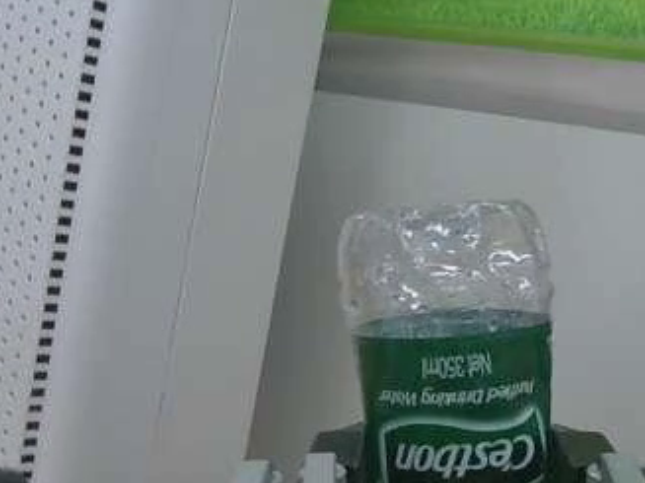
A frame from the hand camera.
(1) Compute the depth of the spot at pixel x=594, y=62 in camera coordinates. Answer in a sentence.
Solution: In this image, the depth of the spot at pixel x=594, y=62 is roughly 91.9 cm.
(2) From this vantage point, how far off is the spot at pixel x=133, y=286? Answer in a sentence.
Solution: From the lens, the spot at pixel x=133, y=286 is about 66.5 cm away.
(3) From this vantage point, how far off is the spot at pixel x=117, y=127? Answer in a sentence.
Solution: The camera is separated from the spot at pixel x=117, y=127 by 62.3 cm.
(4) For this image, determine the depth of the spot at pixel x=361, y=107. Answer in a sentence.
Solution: The camera is separated from the spot at pixel x=361, y=107 by 108.7 cm.
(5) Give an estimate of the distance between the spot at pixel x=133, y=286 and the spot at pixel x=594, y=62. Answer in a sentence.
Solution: The Euclidean distance from the spot at pixel x=133, y=286 to the spot at pixel x=594, y=62 measures 60.7 cm.
